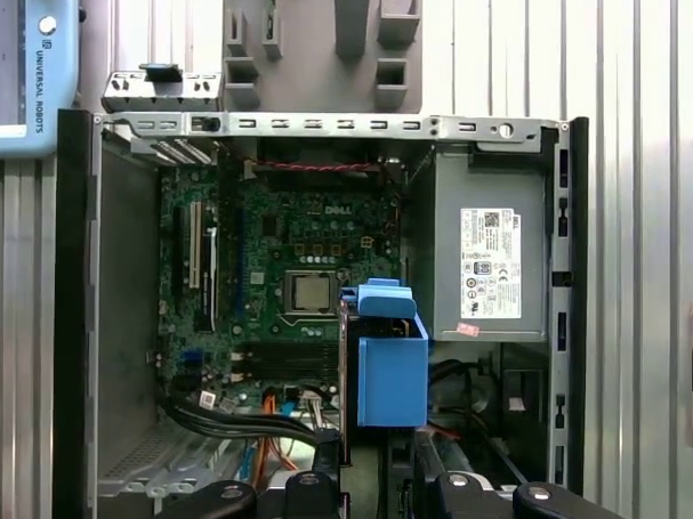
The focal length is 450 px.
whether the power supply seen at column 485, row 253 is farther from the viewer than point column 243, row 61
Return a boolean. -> False
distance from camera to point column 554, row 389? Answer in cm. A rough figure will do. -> 30
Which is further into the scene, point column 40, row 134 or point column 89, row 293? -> point column 40, row 134
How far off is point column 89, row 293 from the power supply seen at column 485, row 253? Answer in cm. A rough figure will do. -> 27
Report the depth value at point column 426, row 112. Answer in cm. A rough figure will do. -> 48
